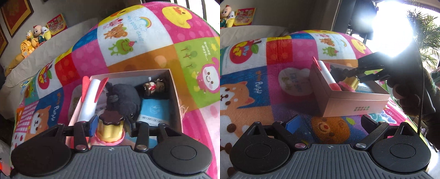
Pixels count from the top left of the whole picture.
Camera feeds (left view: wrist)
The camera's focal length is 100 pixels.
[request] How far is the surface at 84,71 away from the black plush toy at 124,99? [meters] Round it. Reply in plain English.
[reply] The surface at 84,71 and the black plush toy at 124,99 sit about 0.19 meters from each other.
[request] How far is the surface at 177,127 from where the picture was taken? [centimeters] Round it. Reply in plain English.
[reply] The distance from the camera to the surface at 177,127 is 13 centimeters.
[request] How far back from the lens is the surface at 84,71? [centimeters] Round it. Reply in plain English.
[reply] The camera sees the surface at 84,71 at a depth of 32 centimeters.
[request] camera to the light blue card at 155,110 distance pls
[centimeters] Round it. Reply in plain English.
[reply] Looking through the camera, the light blue card at 155,110 is about 18 centimeters away.
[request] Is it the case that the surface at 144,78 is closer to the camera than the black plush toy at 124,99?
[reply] Nope
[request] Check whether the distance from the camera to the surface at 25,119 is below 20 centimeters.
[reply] Nope
